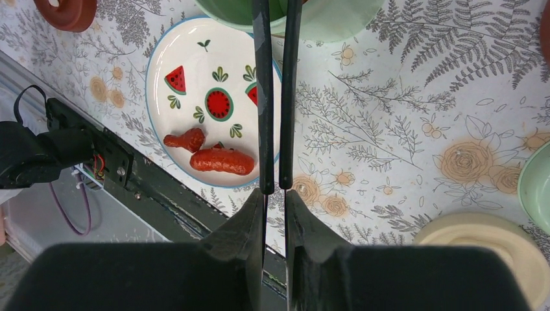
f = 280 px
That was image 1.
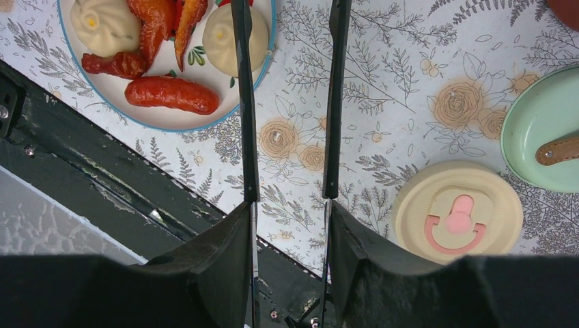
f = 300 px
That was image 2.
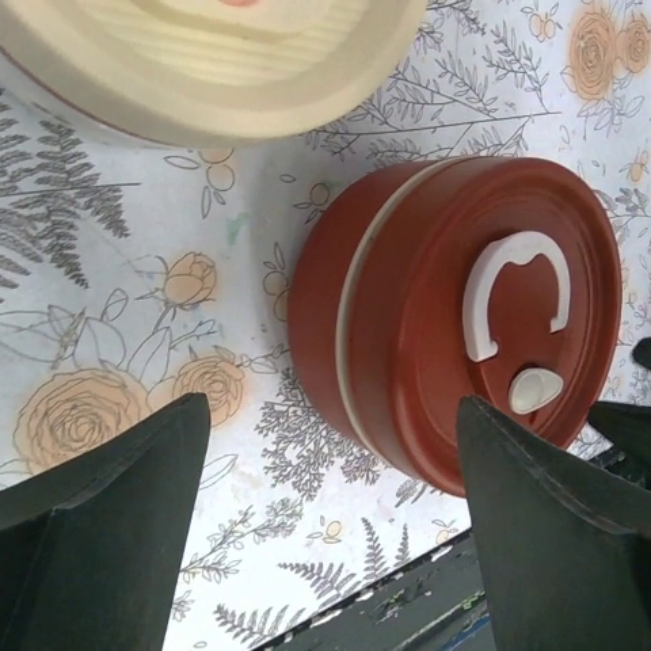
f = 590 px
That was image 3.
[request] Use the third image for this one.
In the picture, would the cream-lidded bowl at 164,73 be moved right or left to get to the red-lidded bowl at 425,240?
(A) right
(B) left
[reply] A
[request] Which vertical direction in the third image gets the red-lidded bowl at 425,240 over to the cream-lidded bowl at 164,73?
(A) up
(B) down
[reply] A
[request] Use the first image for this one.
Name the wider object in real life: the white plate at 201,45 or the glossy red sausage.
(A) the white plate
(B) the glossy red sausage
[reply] A
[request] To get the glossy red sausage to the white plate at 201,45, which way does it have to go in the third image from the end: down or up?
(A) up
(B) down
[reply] A
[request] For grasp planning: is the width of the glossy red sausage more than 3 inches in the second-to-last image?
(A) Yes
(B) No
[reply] B
